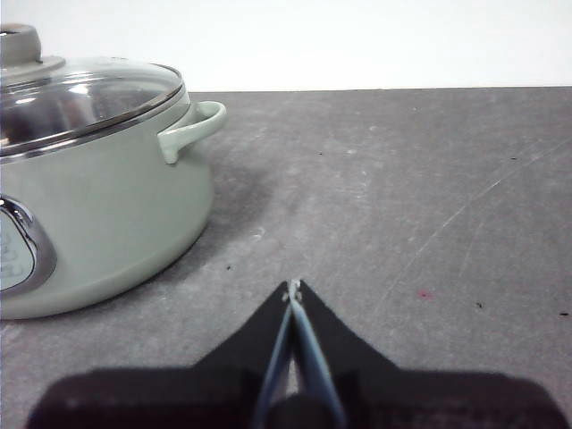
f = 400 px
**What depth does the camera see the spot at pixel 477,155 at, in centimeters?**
Depth: 48.5 cm.

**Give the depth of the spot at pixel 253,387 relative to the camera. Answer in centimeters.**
About 6.7 cm.

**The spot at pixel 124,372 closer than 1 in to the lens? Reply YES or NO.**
NO

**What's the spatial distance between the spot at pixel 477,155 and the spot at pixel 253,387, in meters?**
I'd say 0.486 m.

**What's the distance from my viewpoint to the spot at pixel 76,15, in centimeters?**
The spot at pixel 76,15 sits about 83.8 cm away.

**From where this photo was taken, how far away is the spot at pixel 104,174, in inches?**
Approximately 10.3 in.

